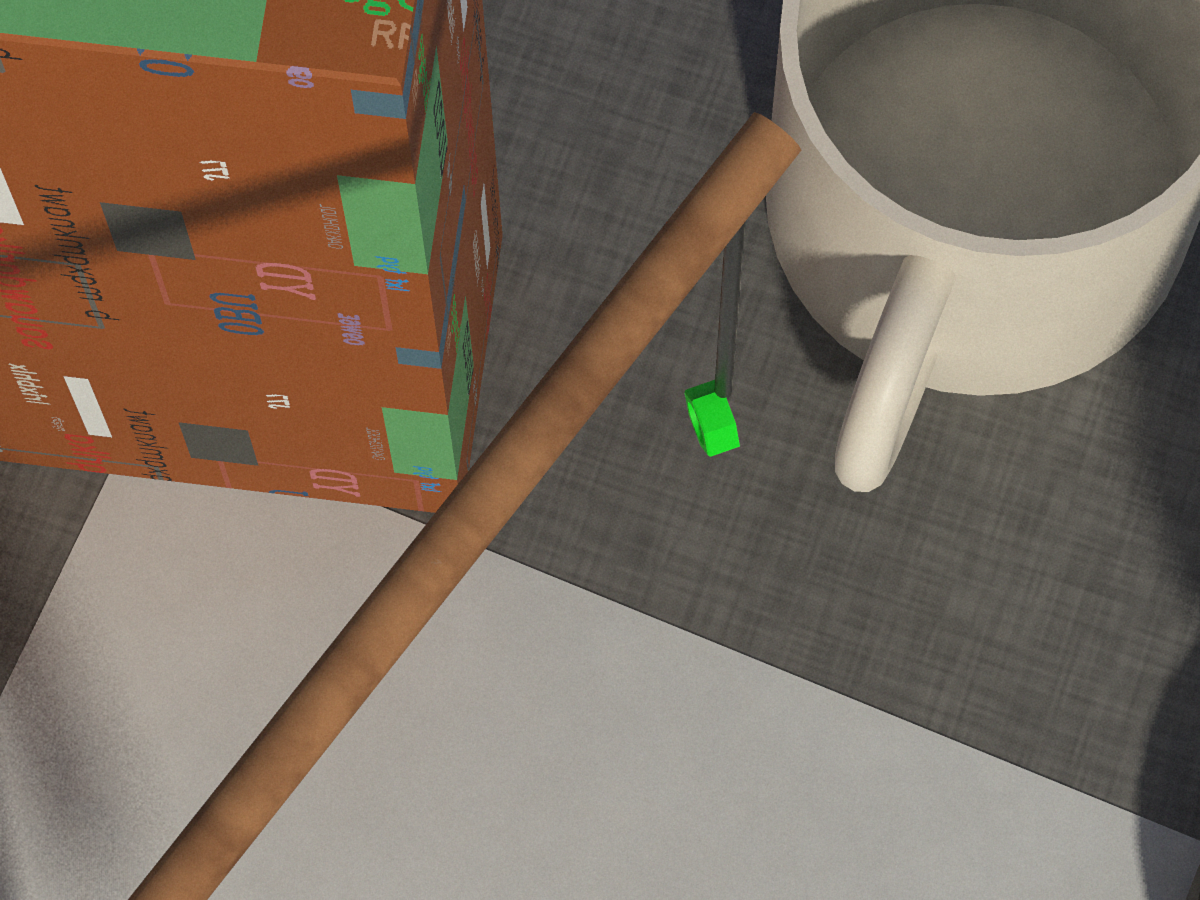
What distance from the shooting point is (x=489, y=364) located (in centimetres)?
73.7

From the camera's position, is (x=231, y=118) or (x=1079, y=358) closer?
(x=231, y=118)

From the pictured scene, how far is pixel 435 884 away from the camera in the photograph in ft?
2.31

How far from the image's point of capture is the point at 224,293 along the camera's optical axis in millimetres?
622

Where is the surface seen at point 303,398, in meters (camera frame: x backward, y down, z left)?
(-0.670, -0.009, 0.053)

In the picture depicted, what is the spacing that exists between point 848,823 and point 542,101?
159 millimetres

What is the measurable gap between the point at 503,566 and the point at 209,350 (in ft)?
0.32

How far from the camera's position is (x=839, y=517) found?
0.73m

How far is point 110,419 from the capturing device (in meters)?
0.70

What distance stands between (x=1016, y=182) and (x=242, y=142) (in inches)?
9.07

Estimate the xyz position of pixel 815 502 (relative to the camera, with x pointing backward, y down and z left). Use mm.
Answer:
(-728, 10, -42)

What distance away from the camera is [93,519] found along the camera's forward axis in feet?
2.39

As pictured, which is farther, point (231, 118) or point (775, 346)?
point (775, 346)

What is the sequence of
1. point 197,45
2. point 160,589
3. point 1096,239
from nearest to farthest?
point 197,45 → point 1096,239 → point 160,589

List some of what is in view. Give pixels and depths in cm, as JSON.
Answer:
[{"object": "nut", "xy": [711, 419], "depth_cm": 57.0}]

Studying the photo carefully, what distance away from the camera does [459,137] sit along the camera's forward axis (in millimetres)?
628

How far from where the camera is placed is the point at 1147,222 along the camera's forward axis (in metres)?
0.66

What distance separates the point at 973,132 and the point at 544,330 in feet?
0.31
